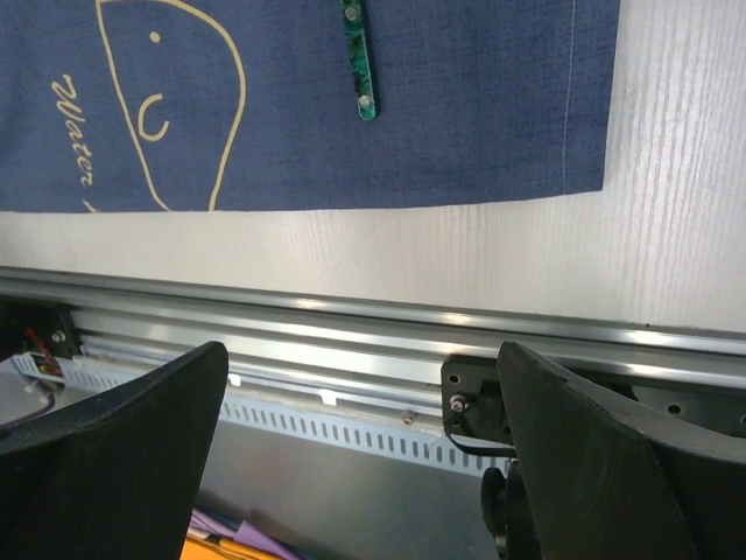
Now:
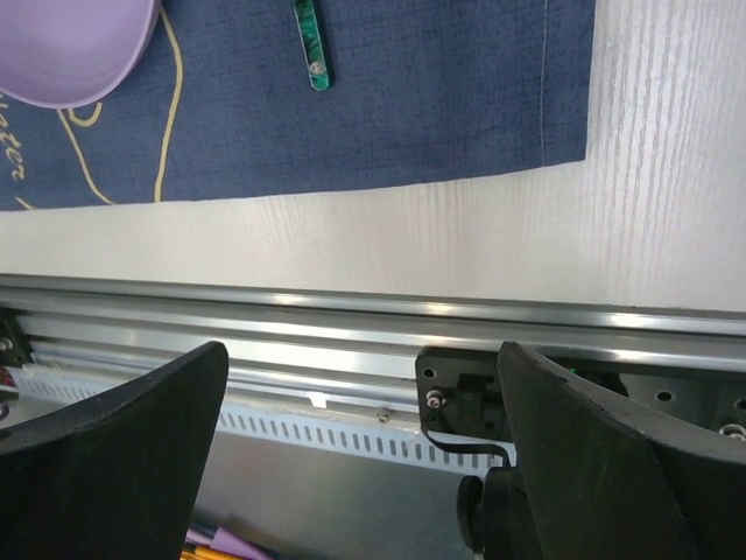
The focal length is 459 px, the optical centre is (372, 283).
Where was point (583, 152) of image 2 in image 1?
[600, 183]
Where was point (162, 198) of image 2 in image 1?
[216, 208]
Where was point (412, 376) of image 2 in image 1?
[437, 381]
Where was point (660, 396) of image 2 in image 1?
[670, 408]
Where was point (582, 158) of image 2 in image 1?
[599, 188]
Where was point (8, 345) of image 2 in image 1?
[61, 338]
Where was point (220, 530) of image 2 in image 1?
[245, 523]
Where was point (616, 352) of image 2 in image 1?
[630, 366]
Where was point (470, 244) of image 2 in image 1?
[496, 261]
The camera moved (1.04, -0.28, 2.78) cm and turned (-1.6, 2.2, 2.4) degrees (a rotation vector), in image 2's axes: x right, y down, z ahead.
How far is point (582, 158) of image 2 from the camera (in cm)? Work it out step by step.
Same point in image 1: (599, 188)
Lens distortion: small
Without the rotation = (599, 188) rotated by (1.6, -2.2, -2.4) degrees = (574, 167)
Shift in y = 167 − 158 = 9 px, too small to triangulate
Depth by eye ≈ 22.1 cm
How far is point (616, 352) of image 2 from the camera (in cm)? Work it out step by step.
Same point in image 1: (630, 366)
Lens distortion: small
Without the rotation = (630, 366) rotated by (1.6, -2.2, -2.4) degrees = (609, 341)
Shift in y = 341 − 352 = -11 px
Pixels from centre = 341 − 283 = 58 px
Depth = (focal length × move down − pixels from centre × move ahead) / shift = (459 × (-0.28) − 58 × 2.78) / (-11) = (-128.52 − 161.24) / (-11) = -289.76 / (-11) = 26.3 cm
